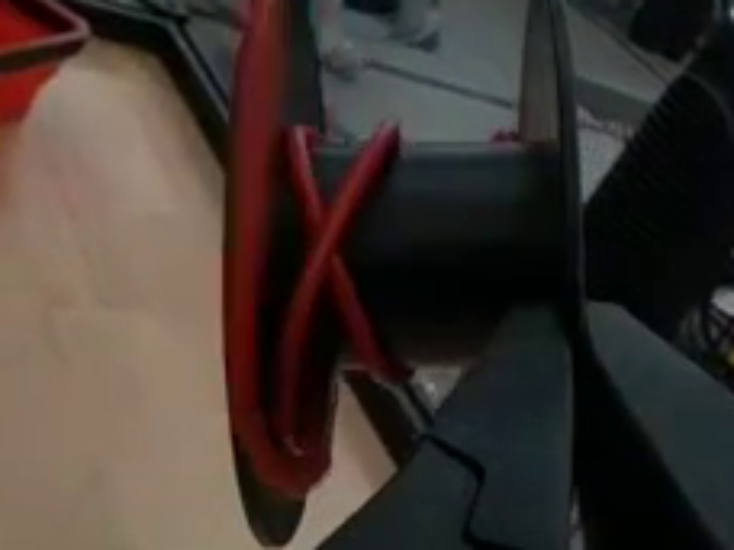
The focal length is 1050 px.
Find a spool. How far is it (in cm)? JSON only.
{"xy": [465, 239], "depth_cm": 11.6}
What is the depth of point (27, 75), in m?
0.471
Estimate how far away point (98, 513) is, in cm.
33.5
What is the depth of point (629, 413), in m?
0.078
